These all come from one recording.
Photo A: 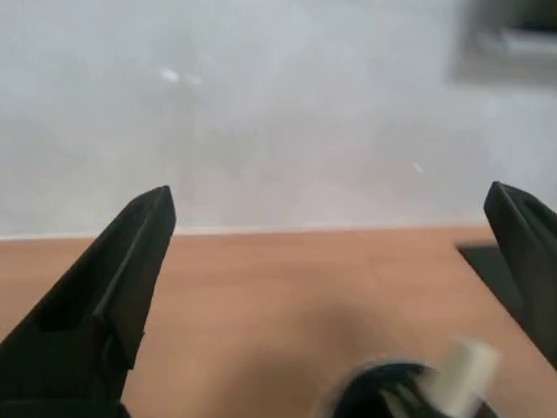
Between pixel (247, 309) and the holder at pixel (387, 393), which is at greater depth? Pixel (247, 309).
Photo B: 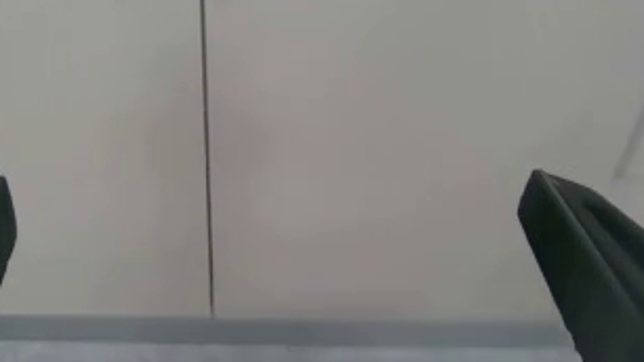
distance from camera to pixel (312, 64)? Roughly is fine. 0.65 meters.
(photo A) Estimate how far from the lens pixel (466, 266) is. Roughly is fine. 0.79 meters.
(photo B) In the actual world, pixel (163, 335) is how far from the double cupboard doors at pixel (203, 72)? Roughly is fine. 0.47 meters.
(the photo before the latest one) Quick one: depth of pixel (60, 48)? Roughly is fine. 0.59 meters.
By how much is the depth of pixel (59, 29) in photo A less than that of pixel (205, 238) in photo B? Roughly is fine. 0.20 meters.
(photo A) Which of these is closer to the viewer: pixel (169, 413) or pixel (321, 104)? Pixel (169, 413).
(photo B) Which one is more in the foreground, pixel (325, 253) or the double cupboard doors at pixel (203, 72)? The double cupboard doors at pixel (203, 72).
